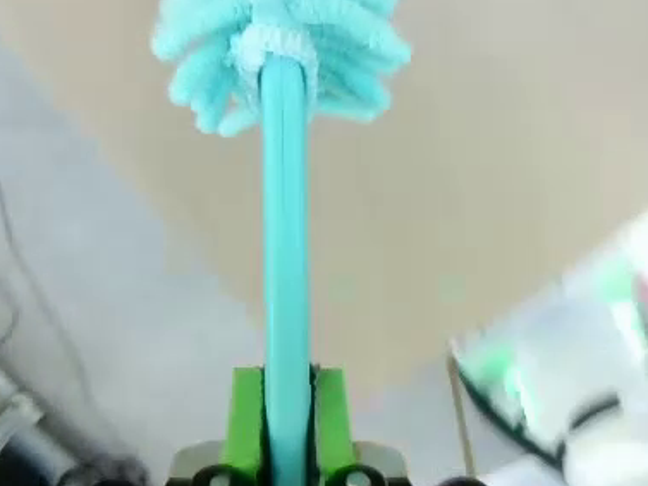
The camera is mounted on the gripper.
Check whether the distance from the camera to the point at (122, 443) exceeds 4000 mm. Reply YES or NO. NO
Check whether the distance from the camera to the point at (36, 282) exceeds 3600 mm. Reply YES or NO. NO
Check whether the distance from the camera to the point at (619, 57) exceeds 700 mm. Reply YES or NO. NO
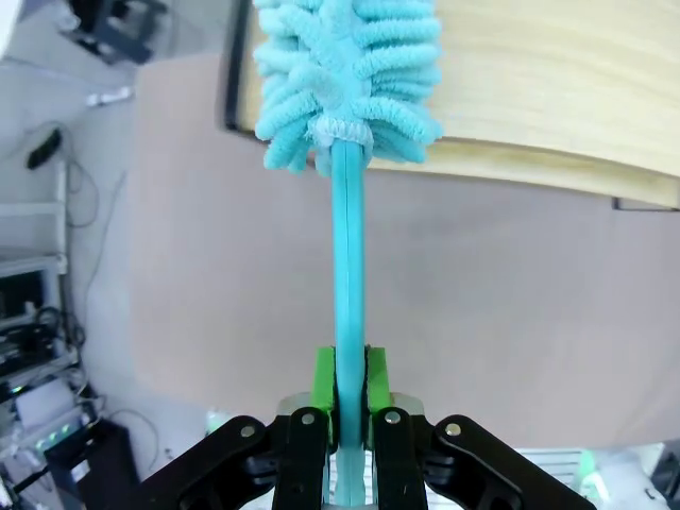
Check whether the distance from the camera to the fluffy teal duster at (345, 74) exceeds 200 mm. Reply YES or NO. NO
Check whether the distance from the camera to the point at (451, 378) exceeds 200 mm. Reply YES or NO. YES
Check whether the distance from the camera to the point at (278, 215) exceeds 260 mm. Reply YES or NO. YES
